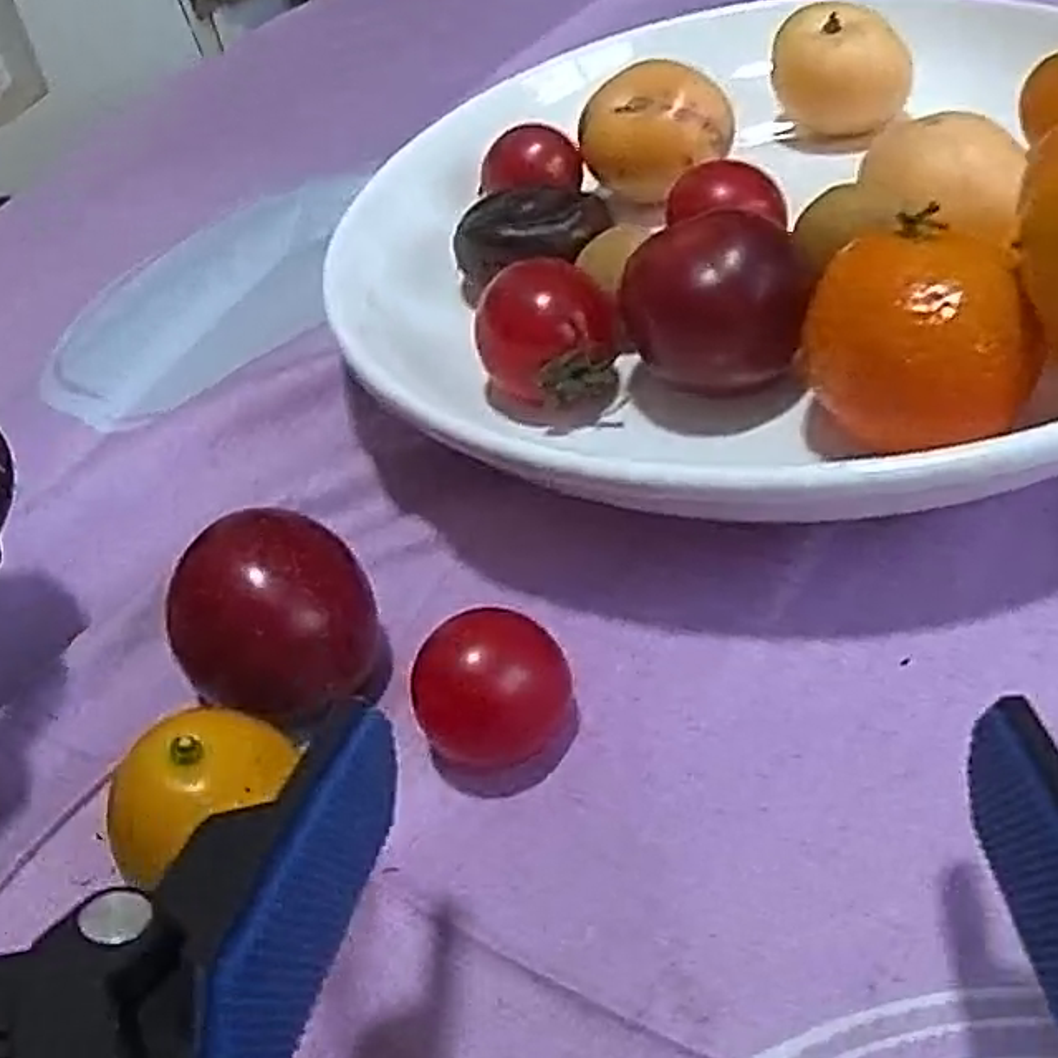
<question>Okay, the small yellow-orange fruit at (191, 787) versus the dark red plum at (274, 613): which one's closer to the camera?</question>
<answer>the small yellow-orange fruit</answer>
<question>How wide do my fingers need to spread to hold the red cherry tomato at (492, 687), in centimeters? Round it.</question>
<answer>approx. 3 centimeters</answer>
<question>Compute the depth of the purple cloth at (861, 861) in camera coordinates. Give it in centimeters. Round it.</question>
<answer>approx. 15 centimeters</answer>
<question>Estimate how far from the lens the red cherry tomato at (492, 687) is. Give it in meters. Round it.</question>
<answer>approx. 0.16 meters</answer>
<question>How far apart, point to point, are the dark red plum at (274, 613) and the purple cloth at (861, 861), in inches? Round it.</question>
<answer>approx. 4 inches</answer>
